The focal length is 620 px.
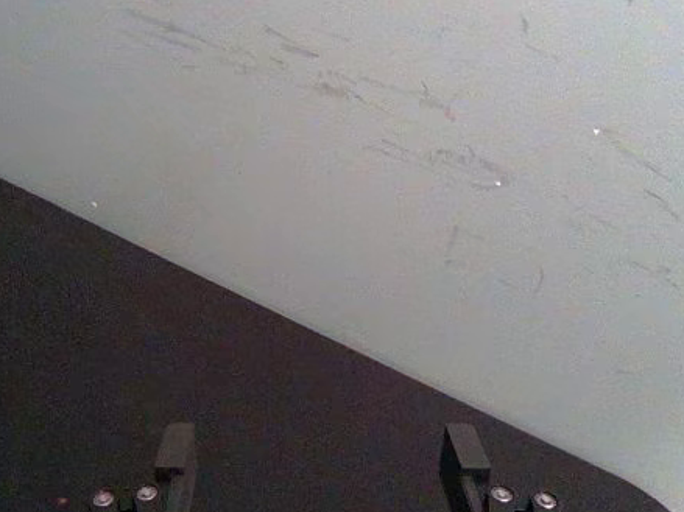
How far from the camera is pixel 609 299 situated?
40.6 centimetres

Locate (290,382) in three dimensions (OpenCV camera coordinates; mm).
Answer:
(-33, 79, 385)

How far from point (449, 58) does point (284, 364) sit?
216mm

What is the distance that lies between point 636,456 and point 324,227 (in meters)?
0.269

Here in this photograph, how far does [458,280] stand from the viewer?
0.423 metres

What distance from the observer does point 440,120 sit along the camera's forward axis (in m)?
0.387

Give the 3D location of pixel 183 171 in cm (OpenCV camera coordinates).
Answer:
(-11.5, -6.1, 43.5)

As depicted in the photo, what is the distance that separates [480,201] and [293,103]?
0.137 meters

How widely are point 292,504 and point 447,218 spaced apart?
0.666ft

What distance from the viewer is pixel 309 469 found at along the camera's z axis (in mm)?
334

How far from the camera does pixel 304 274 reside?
1.457 ft

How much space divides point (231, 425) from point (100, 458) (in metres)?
0.074

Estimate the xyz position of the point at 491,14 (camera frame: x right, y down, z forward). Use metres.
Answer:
(0.086, -0.140, 0.359)

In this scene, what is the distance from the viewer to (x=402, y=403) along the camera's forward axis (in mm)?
411

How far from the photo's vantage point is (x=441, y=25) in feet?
1.202

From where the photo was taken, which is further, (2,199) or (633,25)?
(2,199)

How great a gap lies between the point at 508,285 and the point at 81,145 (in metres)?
0.323

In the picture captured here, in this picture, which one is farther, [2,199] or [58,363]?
[2,199]

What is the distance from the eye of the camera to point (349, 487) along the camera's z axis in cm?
33.6

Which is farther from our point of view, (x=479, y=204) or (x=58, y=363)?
(x=479, y=204)

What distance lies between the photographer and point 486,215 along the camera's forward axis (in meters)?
0.403
